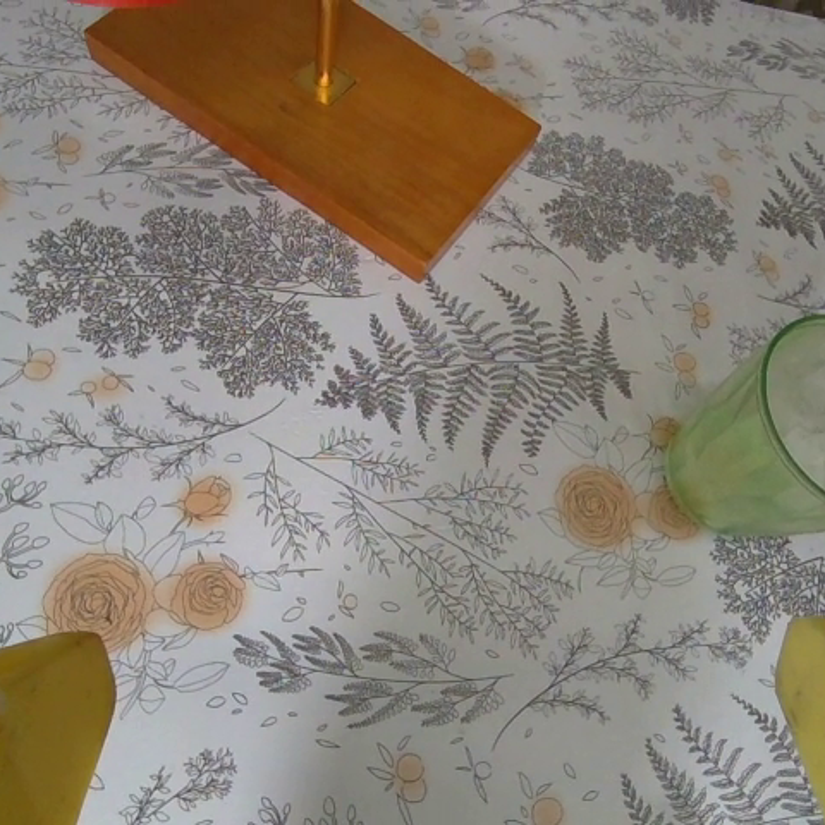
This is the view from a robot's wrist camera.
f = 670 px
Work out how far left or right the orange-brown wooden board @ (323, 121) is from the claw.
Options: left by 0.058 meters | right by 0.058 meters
left by 0.058 meters
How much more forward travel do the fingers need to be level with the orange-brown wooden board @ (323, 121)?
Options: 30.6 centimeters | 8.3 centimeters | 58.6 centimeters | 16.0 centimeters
30.6 centimeters
